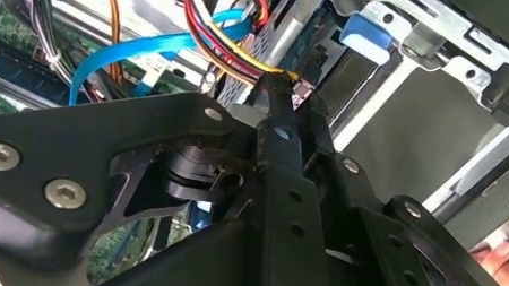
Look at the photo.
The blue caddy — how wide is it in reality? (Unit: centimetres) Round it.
1 centimetre
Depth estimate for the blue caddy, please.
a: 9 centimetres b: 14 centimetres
b
